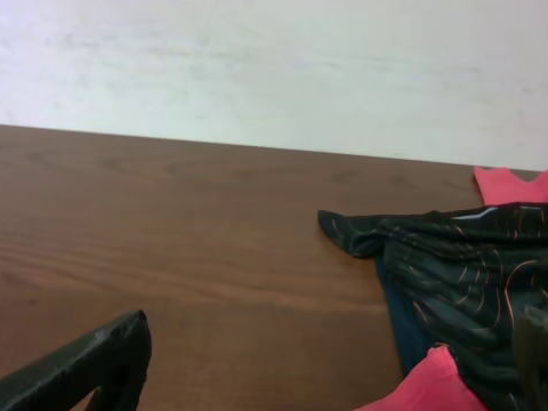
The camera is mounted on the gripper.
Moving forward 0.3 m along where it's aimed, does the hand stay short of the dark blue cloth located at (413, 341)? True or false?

False

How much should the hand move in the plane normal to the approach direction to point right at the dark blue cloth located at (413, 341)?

0.067 m right, 0.150 m down

